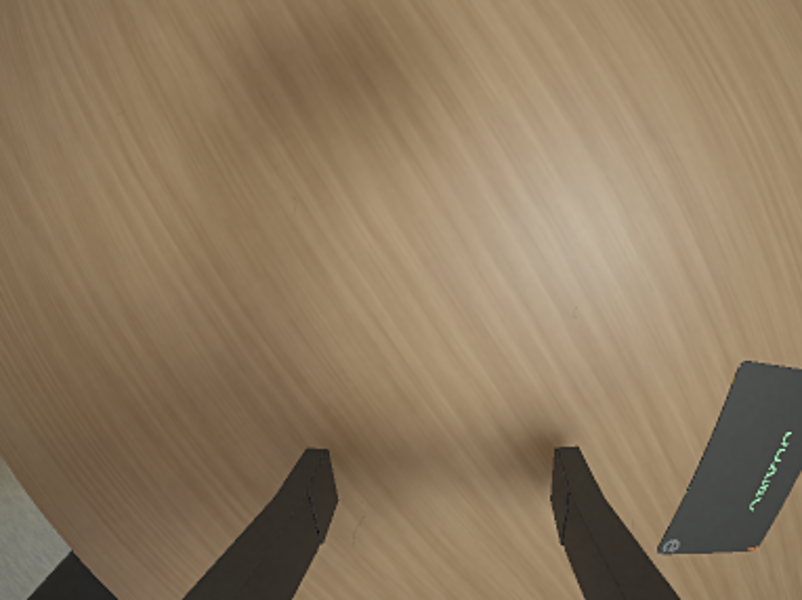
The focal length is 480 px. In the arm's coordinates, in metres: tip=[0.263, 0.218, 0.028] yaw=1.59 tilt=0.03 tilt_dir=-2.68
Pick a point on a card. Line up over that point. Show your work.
Card: pixel (750, 458)
Where the gripper would land: (443, 464)
Gap right in the image ≈ 0.114 m
Gap up in the image ≈ -0.009 m
Image right, in the arm's axes = (cos(yaw), sin(yaw)) = (cos(1.59), sin(1.59)) = (-0.019, 1.000)
Image up, in the arm's axes = (-sin(yaw), cos(yaw)) = (-1.000, -0.019)
Move = gap right × image right + gap up × image up = 0.114 × (-0.019, 1.000) + (-0.009) × (-1.000, -0.019) = (0.007, 0.114) m
Target = tip + move = (0.263, 0.218) + (0.007, 0.114) = (0.270, 0.332) m
Distance to move = √(0.007² + 0.114²) = 0.114 m
Lined up before moving (within 0.02 m)? 0.114 ≥ 0.02, so no
